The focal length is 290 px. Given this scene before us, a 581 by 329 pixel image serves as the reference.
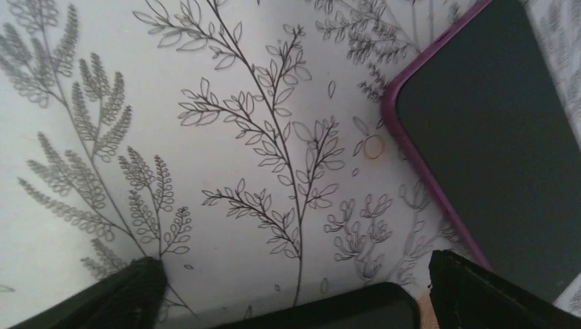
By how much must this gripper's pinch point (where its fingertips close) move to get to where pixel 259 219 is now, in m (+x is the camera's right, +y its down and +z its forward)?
(-0.013, -0.015, 0.008)

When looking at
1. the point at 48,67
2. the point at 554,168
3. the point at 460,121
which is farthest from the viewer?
the point at 554,168

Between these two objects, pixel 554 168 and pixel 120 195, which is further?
pixel 554 168

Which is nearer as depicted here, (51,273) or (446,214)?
(51,273)

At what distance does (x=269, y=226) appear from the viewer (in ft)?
0.345

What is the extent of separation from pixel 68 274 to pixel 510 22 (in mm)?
176

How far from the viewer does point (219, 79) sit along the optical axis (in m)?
0.090

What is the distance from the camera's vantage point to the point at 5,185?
0.260 feet

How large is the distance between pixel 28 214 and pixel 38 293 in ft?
0.081

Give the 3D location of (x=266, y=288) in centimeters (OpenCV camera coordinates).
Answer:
(-0.9, 4.6, 11.0)

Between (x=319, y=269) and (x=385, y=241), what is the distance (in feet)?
0.100

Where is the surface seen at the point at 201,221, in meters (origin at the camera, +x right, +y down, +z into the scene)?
(-0.030, 0.018, 0.097)

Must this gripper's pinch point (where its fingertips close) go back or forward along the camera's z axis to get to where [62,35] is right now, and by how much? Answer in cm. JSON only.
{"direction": "back", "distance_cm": 1.9}

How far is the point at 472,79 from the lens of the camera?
110 millimetres

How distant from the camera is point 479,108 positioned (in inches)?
4.48

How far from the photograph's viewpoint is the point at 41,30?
0.075 metres

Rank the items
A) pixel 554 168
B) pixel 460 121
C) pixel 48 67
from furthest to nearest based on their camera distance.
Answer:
pixel 554 168 → pixel 460 121 → pixel 48 67

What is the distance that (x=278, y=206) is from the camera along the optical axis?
105 millimetres

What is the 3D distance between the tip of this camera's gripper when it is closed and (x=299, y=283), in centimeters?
2.1

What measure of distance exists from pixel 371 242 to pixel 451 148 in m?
0.049

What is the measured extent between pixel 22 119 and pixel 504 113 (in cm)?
16.3

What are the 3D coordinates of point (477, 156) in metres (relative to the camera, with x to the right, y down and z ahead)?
(0.075, -0.004, 0.118)

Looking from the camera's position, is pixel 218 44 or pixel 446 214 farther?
pixel 446 214

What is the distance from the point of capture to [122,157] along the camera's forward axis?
87mm

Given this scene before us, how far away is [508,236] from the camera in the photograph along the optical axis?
132mm

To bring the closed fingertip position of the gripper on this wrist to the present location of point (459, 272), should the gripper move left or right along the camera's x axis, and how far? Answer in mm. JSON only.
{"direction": "right", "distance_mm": 44}

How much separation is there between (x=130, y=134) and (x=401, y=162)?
9.7 cm
